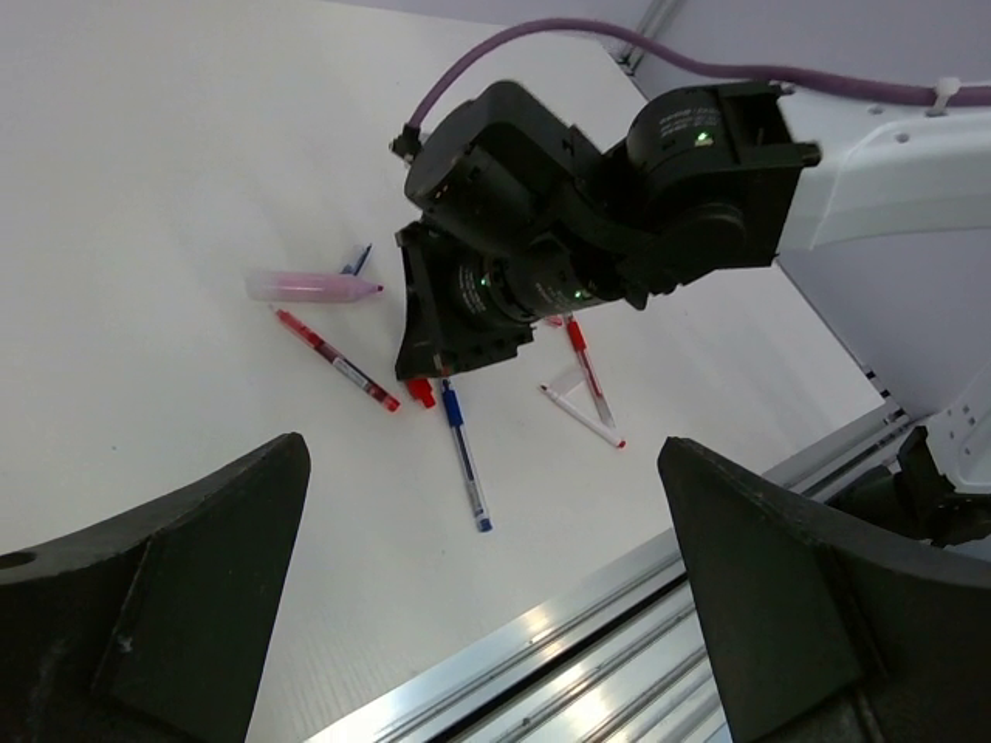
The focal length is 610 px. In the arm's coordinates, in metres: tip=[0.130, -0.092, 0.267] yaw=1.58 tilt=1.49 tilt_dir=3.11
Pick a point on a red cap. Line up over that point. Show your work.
Red cap: pixel (421, 390)
Where the gripper would land: (312, 651)
Offset right in the image ≈ 0.048 m
Offset up in the image ≈ 0.189 m
Image right, in the arm's axes = (cos(yaw), sin(yaw)) = (cos(1.58), sin(1.58)) = (-0.009, 1.000)
Image up, in the arm's axes = (-sin(yaw), cos(yaw)) = (-1.000, -0.009)
Move = offset right * image right + offset up * image up = 0.048 * (-0.009, 1.000) + 0.189 * (-1.000, -0.009) = (-0.189, 0.046) m
Target = tip + move = (0.130, -0.092) + (-0.189, 0.046) = (-0.059, -0.046) m
Distance to move = sqrt((-0.189)^2 + 0.046^2) = 0.195 m
Lined up already (within 0.02 m)? 0.195 >= 0.02, so no
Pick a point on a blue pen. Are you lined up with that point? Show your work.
Blue pen: pixel (483, 522)
Where the gripper would land: (312, 651)
Offset right in the image ≈ 0.104 m
Offset up in the image ≈ 0.095 m
Image right, in the arm's axes = (cos(yaw), sin(yaw)) = (cos(1.58), sin(1.58)) = (-0.009, 1.000)
Image up, in the arm's axes = (-sin(yaw), cos(yaw)) = (-1.000, -0.009)
Move = offset right * image right + offset up * image up = 0.104 * (-0.009, 1.000) + 0.095 * (-1.000, -0.009) = (-0.096, 0.103) m
Target = tip + move = (0.130, -0.092) + (-0.096, 0.103) = (0.034, 0.011) m
Distance to move = sqrt((-0.096)^2 + 0.103^2) = 0.141 m
Lined up (within 0.02 m)? 0.141 >= 0.02, so no
